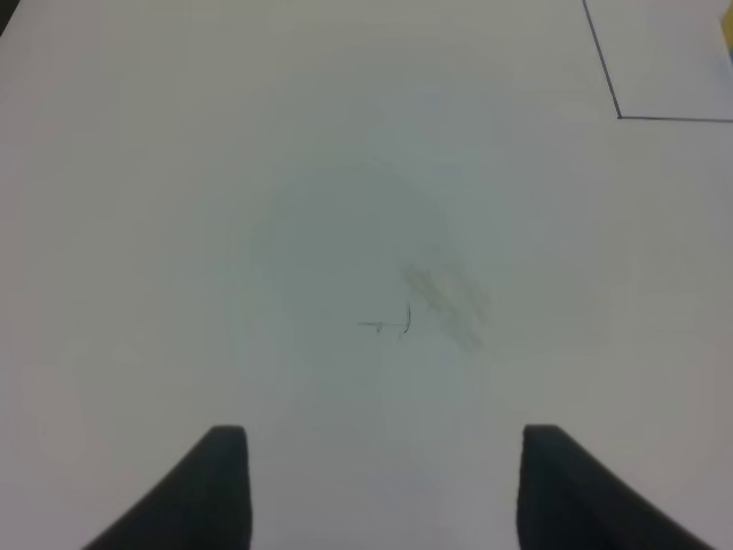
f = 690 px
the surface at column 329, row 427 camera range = 37.3cm.
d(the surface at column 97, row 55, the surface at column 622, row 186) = 40.2cm.
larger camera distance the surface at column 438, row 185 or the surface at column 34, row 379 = The surface at column 438, row 185.
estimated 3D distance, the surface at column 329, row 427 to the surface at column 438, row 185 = 18.9cm.
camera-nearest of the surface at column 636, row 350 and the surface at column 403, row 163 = The surface at column 636, row 350.
